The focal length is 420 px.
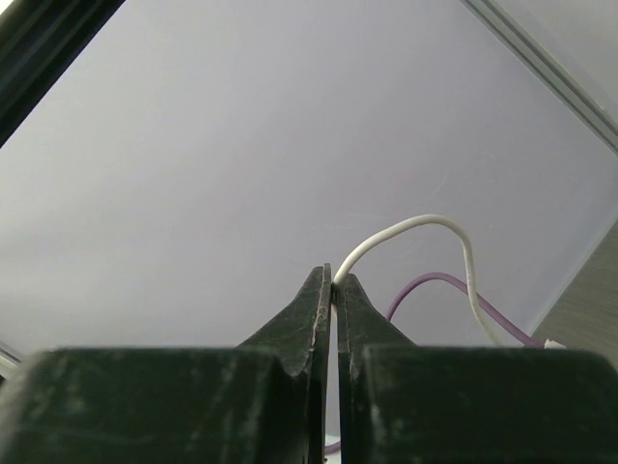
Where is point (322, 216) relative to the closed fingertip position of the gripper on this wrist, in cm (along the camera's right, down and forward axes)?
(1.6, -4.7, 62.4)

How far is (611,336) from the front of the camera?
59.0 cm

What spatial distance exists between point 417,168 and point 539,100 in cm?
28.5

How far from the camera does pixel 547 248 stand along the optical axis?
2.660 ft

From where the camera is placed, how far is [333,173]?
0.769 meters

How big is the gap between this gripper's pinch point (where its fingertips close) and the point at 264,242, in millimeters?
625

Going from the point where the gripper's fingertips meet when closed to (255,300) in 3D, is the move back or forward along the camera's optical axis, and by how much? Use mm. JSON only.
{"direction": "forward", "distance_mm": 625}

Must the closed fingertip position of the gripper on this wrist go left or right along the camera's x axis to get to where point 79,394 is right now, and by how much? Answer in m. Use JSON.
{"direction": "left", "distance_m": 0.027}

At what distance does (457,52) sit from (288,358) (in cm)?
83.4

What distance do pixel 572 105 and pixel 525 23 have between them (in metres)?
0.188

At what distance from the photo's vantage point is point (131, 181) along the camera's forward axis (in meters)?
0.744

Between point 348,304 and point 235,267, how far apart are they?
677mm

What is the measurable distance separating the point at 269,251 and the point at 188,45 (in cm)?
38.3

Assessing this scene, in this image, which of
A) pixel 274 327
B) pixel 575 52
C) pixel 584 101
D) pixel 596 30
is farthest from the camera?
pixel 584 101

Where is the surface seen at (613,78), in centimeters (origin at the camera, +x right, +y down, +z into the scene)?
(53.9, -27.1, 69.4)

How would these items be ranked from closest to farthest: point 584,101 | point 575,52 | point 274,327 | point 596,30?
point 274,327
point 596,30
point 575,52
point 584,101

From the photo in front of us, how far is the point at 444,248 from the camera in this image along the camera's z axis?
2.603 ft

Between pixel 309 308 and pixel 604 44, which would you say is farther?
pixel 604 44

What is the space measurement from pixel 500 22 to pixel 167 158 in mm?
658

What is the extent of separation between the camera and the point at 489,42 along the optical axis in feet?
2.534

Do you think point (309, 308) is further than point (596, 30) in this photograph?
No

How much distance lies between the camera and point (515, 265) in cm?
80.7

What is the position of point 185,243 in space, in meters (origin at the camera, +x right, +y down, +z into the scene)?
(-0.216, 0.020, 0.758)

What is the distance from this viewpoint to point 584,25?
0.650 metres

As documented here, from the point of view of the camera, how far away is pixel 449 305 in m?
0.801

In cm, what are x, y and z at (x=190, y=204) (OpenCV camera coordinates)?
(-20.7, -4.8, 75.4)

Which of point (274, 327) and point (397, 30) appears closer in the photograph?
point (274, 327)
